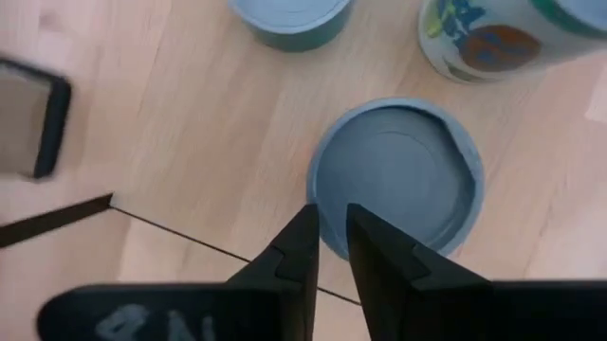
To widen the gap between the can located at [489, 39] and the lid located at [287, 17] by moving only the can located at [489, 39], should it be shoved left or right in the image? right
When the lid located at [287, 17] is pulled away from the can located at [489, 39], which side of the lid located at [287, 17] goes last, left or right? right
